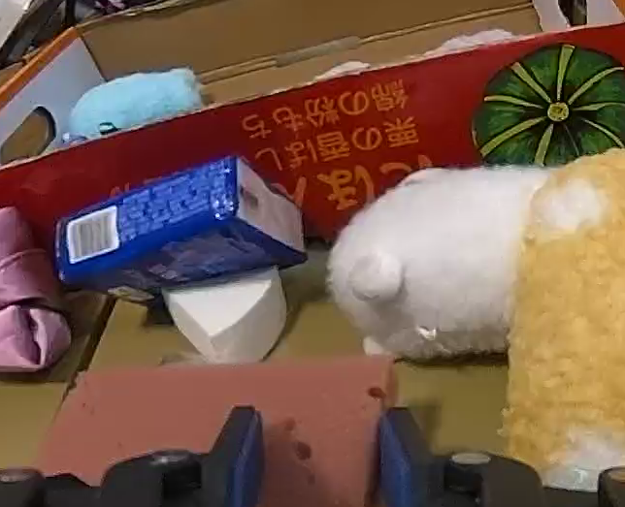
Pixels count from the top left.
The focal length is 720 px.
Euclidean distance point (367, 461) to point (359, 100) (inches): 5
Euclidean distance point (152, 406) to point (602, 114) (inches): 7
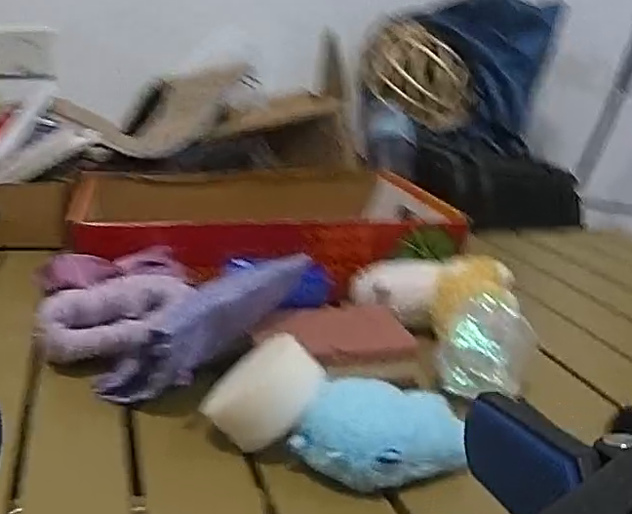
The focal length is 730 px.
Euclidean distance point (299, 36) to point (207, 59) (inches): 7
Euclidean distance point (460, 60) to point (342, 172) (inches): 21
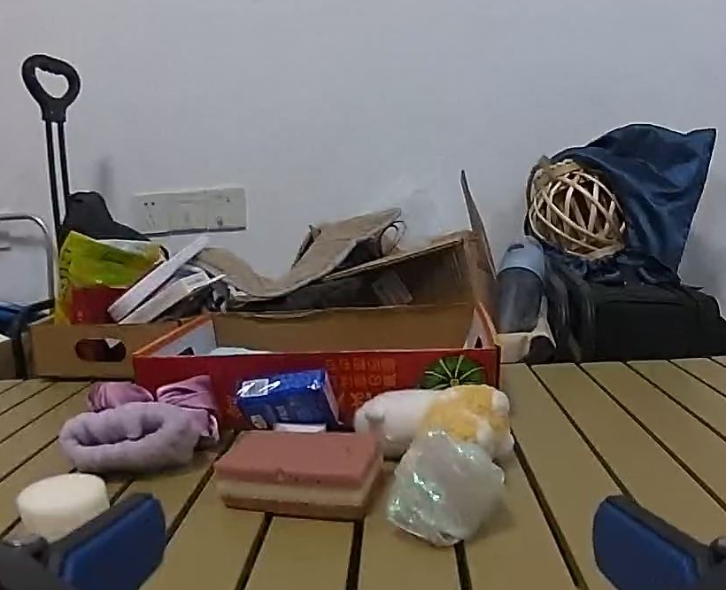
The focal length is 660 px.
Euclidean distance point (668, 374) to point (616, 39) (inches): 34
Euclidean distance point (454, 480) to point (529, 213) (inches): 37
